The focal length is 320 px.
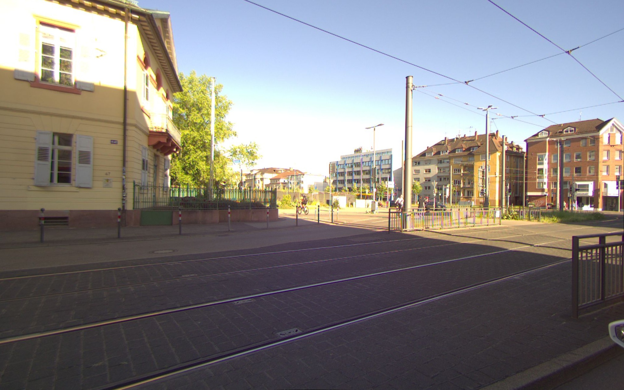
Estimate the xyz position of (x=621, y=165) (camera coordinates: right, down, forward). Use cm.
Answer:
(6884, -684, 7173)

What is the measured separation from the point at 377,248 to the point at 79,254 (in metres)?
7.44

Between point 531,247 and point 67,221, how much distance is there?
16.5m

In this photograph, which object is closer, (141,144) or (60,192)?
(60,192)

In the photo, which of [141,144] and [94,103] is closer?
[94,103]

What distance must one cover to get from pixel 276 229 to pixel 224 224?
2.55m

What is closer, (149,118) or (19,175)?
(19,175)

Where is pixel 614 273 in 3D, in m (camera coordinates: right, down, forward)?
(4.17, 1.01, 4.45)

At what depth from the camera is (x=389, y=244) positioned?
9.32 m

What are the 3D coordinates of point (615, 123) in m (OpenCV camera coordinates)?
(66.64, -15.78, 70.83)

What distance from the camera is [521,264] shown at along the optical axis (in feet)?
22.4

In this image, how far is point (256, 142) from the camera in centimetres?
6032

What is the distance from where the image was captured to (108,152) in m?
13.5

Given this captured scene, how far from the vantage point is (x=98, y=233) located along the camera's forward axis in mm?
11213

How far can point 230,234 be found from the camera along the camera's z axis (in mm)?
11578

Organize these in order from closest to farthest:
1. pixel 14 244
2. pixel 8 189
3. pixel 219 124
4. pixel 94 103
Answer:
pixel 14 244
pixel 8 189
pixel 94 103
pixel 219 124

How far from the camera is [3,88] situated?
11700 mm

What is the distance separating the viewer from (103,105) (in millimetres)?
13347

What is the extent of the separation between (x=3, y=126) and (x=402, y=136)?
15397mm

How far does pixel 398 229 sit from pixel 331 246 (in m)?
4.99

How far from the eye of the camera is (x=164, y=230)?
12234mm

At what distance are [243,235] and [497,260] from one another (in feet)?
25.8

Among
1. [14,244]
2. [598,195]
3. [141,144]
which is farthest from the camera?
[598,195]
